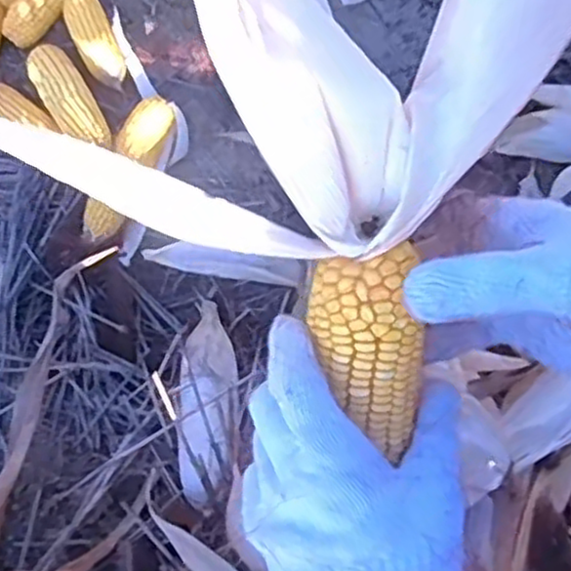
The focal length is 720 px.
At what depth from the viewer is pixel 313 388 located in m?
0.309

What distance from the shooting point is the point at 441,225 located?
1.168 feet

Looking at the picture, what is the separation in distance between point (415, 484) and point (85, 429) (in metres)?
0.550

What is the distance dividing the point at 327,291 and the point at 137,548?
0.461m

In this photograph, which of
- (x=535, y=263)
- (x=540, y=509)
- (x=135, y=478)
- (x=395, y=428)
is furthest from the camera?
(x=135, y=478)

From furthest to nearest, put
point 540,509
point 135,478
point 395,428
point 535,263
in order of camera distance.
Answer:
point 135,478
point 540,509
point 395,428
point 535,263

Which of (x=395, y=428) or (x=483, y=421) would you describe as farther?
(x=483, y=421)

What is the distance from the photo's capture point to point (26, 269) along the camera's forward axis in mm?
825

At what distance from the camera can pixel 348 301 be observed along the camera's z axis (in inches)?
12.27

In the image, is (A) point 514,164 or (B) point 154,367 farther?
(A) point 514,164

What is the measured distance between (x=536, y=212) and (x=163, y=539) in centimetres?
44.1

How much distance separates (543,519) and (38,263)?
587mm

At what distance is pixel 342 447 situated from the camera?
0.302 meters

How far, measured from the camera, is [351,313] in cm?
31.1

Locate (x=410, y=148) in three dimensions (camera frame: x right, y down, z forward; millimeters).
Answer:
(53, -58, 314)

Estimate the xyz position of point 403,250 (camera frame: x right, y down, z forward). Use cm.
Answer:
(5.0, -1.5, 31.4)

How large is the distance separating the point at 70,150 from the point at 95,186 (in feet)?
0.064

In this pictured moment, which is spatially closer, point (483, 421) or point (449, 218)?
point (449, 218)

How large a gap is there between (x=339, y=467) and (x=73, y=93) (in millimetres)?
687

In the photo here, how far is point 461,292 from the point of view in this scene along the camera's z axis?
29.4cm

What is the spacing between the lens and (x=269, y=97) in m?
0.314

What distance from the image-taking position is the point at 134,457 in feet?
2.440

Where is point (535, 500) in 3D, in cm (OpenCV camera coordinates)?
(20.9, 18.1, 62.5)
